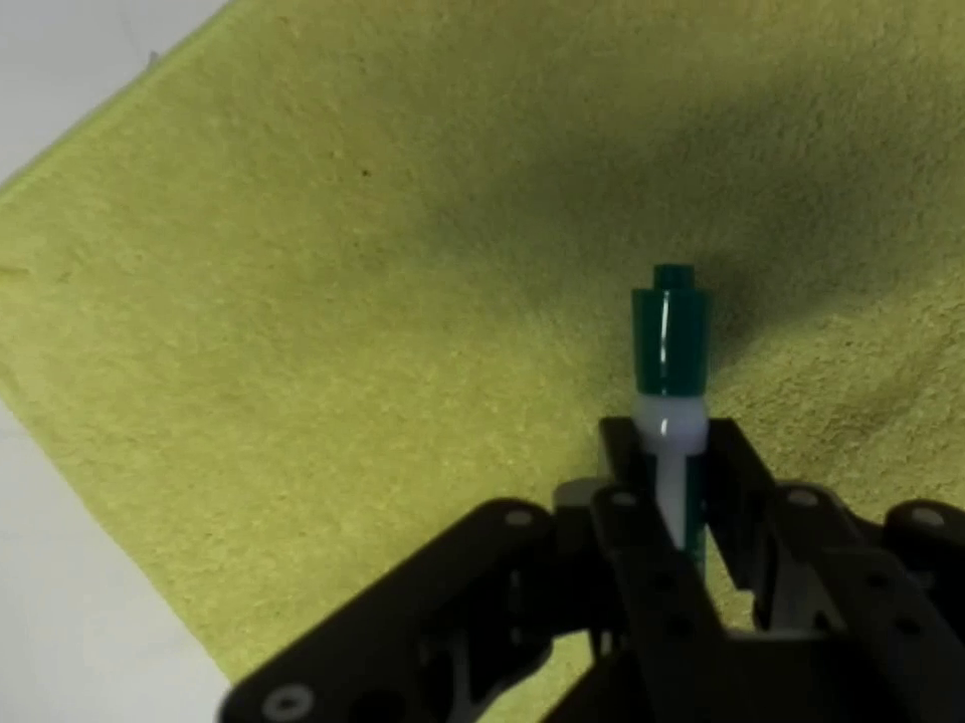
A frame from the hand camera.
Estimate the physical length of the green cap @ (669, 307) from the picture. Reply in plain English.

close to 1.2 in

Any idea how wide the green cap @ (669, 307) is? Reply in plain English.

Somewhere near 0.6 in.

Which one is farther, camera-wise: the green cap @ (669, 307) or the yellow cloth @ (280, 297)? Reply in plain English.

The yellow cloth is more distant.

